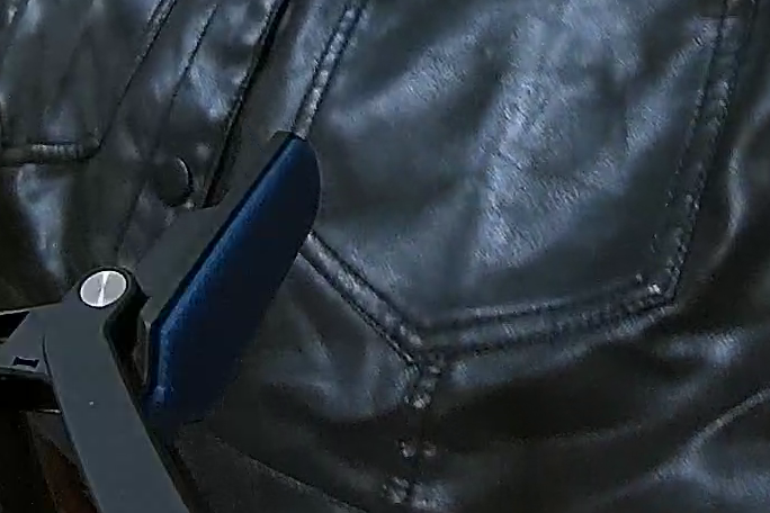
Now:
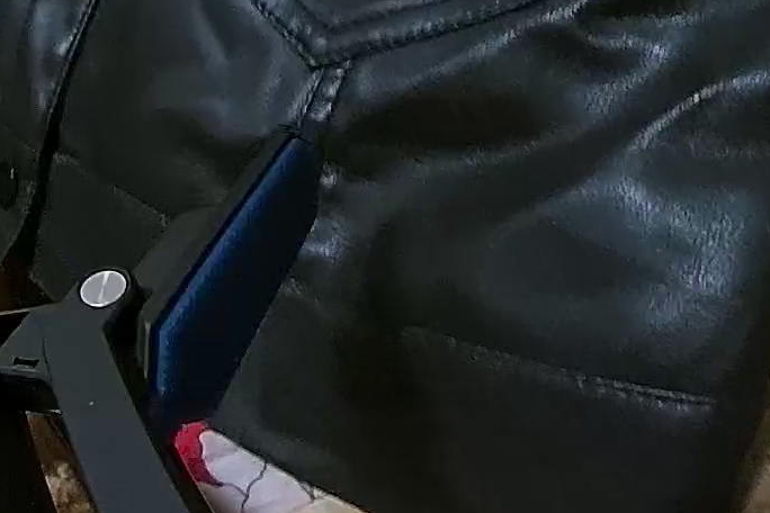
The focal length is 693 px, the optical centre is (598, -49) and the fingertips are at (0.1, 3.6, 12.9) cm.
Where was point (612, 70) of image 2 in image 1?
[675, 377]
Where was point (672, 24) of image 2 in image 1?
[723, 341]
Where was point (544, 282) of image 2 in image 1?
out of view
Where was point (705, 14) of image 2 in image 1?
[749, 333]
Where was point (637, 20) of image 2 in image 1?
[693, 338]
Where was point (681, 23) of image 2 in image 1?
[730, 340]
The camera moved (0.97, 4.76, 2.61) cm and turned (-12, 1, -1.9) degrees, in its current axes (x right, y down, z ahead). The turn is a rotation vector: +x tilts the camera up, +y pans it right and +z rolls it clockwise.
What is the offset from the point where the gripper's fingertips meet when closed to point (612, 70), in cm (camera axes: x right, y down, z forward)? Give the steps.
Match in image 1: (675, 377)
Lens distortion: too large to triangulate
Estimated depth: about 13.4 cm
Right of the camera = (x - centre x) * depth / focal length = (612 - 598) * 13.4 / 693 = 0.3 cm
Down from the camera = (y - centre y) * depth / focal length = (70 - (-49)) * 13.4 / 693 = 2.3 cm
From the fingertips = (right, down, depth) - fingertips = (0.3, 2.3, 13.4) - (0.1, 3.6, 12.9) = (0.2, -1.3, 0.5) cm
Is that point where the fingertips would close? maybe
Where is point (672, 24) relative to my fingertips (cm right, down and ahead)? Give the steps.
Match in image 1: (723, 341)
Lens distortion: too large to triangulate
Estimated depth: about 13.6 cm
Right of the camera = (x - centre x) * depth / focal length = (672 - 598) * 13.6 / 693 = 1.5 cm
Down from the camera = (y - centre y) * depth / focal length = (24 - (-49)) * 13.6 / 693 = 1.4 cm
From the fingertips = (right, down, depth) - fingertips = (1.5, 1.4, 13.6) - (0.1, 3.6, 12.9) = (1.4, -2.2, 0.7) cm
Is that point where the fingertips would close? no
